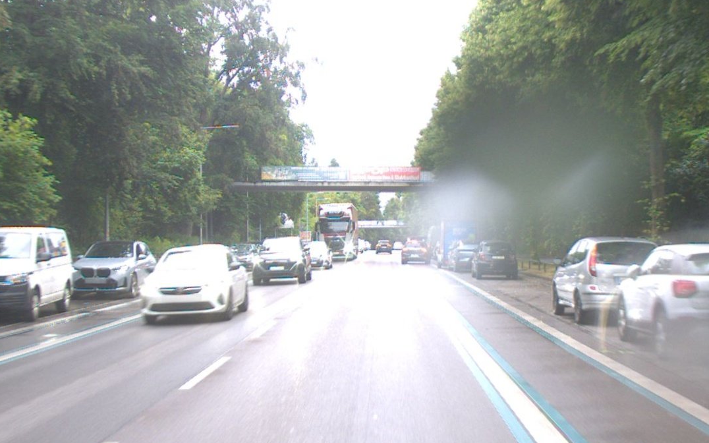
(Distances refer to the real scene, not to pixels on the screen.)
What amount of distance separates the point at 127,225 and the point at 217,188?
2245 centimetres

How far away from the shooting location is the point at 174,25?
39.4 meters

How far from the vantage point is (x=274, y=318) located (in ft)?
68.9

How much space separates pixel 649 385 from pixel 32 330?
520 inches

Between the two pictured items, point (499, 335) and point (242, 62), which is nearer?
point (499, 335)

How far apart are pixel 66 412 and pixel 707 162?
102 feet

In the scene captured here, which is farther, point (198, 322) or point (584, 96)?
point (584, 96)

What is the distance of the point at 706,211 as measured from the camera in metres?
44.8

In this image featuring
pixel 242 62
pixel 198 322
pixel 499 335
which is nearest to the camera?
pixel 499 335

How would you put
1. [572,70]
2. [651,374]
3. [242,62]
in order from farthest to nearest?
[242,62]
[572,70]
[651,374]

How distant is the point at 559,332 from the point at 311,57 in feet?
186

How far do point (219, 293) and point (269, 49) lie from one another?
49562 mm

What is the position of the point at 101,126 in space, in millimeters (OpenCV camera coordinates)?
(-9230, -3298, 39622)

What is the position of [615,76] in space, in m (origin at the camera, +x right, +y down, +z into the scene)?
(7.02, -3.71, 28.36)

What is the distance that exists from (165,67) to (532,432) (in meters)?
33.9

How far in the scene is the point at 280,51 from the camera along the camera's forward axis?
7142 cm

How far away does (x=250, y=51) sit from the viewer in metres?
67.9

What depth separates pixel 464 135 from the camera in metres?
53.0

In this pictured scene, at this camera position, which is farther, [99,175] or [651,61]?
[99,175]

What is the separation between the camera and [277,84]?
70.2 meters

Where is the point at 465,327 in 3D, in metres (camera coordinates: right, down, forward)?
(2.00, 1.81, 19.01)

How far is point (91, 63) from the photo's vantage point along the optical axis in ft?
125

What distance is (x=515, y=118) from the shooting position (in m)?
42.7
